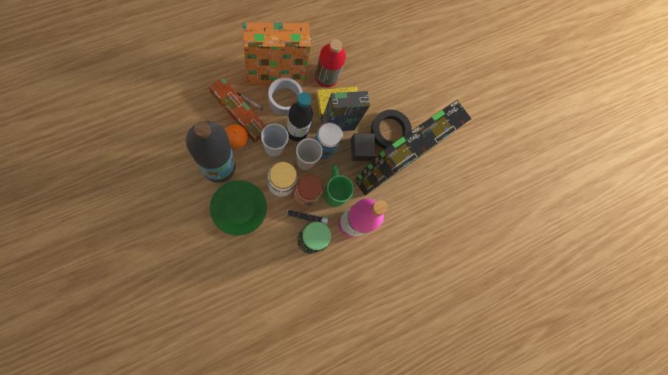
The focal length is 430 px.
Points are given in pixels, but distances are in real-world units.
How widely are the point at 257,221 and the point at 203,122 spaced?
35.3 centimetres

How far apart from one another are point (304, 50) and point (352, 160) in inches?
12.65

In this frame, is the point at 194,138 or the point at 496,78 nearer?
the point at 194,138

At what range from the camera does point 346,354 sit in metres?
1.097

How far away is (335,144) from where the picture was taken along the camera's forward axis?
107.4cm

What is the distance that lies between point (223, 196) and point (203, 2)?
22.35 inches

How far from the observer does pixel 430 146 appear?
3.002 feet

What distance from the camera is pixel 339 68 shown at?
1.132 meters

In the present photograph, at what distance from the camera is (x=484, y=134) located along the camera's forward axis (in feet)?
4.204

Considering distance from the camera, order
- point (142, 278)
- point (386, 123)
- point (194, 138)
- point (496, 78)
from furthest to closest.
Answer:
1. point (496, 78)
2. point (386, 123)
3. point (142, 278)
4. point (194, 138)

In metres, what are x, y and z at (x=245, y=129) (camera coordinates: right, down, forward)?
(-0.234, -0.153, 1.134)

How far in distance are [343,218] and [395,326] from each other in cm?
32.3

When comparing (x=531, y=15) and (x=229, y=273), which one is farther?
(x=531, y=15)

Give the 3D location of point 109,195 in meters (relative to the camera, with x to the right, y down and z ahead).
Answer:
(-0.566, 0.020, 1.081)

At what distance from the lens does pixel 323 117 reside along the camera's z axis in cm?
116.2

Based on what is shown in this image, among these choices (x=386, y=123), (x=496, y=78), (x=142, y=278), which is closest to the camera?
(x=142, y=278)

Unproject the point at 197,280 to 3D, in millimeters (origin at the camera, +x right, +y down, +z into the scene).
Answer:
(-341, 233, 1075)

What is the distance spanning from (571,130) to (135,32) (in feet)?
4.315

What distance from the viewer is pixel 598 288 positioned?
48.92 inches

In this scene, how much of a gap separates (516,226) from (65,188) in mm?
1212

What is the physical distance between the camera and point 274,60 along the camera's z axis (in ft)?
3.500

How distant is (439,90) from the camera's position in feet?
4.220

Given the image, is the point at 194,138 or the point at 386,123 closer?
the point at 194,138
